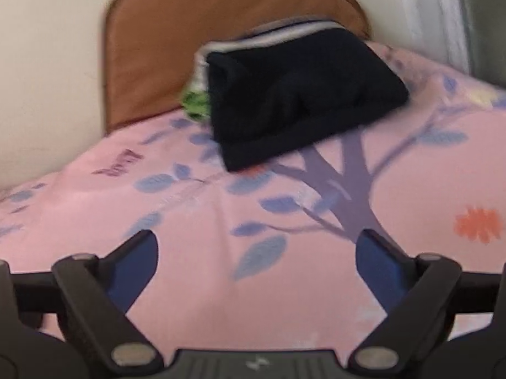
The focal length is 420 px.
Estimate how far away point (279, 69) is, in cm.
38.0
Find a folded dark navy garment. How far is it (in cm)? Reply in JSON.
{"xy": [298, 95], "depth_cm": 33.8}
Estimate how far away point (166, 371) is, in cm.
5.5
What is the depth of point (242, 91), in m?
0.351
